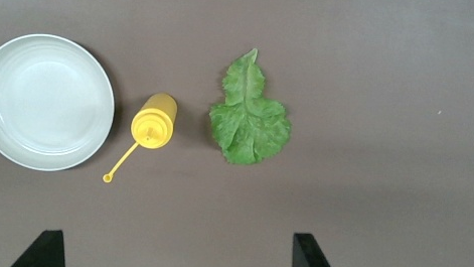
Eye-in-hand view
[request] When the wrist drifts left in the image from above the leaf, is it going toward or away from the yellow squeeze bottle near (152, 124)?
[1] toward
[2] away from
[reply] [1]
[request] Which side of the yellow squeeze bottle near (152, 124) needs a block so the leaf can't slide sideways into it, right or left, from the camera's view?
[1] left
[2] right
[reply] [2]
